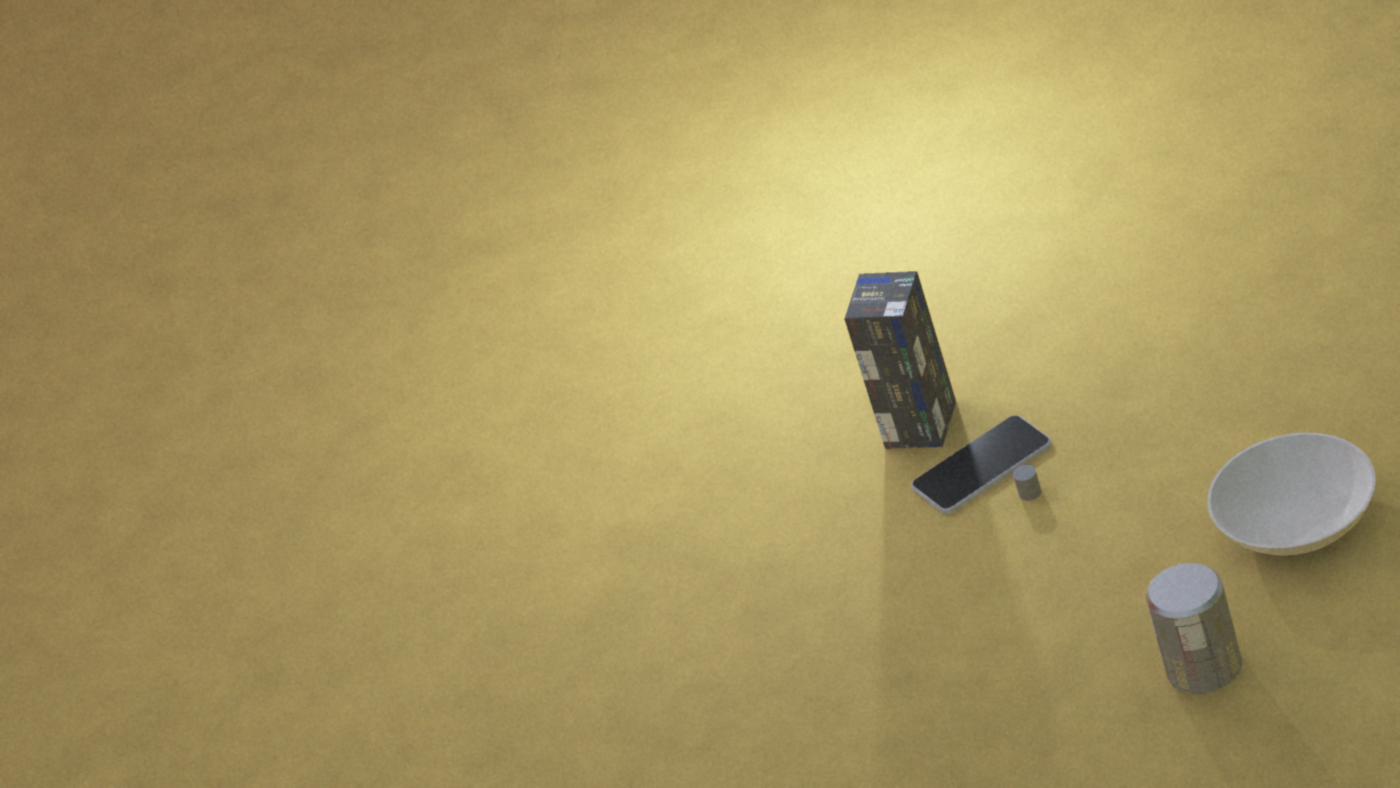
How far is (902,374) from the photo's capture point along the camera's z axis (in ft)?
15.811

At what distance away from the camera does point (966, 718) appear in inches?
179.58

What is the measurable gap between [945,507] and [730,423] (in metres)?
0.310

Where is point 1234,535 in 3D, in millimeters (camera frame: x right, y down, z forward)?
(524, 139, 4625)

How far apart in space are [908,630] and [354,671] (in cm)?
59.0

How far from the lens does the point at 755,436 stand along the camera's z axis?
4.968 m

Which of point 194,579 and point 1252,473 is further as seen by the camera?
point 194,579

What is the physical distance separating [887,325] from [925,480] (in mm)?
171

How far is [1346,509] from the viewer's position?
4635mm

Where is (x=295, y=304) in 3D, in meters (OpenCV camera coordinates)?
(-0.460, -0.102, 5.360)

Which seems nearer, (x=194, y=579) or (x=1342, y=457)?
(x=1342, y=457)

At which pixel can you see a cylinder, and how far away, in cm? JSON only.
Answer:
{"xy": [1027, 482], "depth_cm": 476.2}

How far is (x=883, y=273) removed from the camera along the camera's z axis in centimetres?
482.5

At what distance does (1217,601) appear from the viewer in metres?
4.441

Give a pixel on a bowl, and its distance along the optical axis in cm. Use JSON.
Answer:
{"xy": [1292, 493], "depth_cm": 467.7}

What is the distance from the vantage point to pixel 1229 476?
15.339ft

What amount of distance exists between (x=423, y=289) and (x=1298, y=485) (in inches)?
44.35

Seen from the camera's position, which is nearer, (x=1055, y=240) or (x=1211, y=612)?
(x=1211, y=612)

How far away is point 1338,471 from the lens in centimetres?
466.4
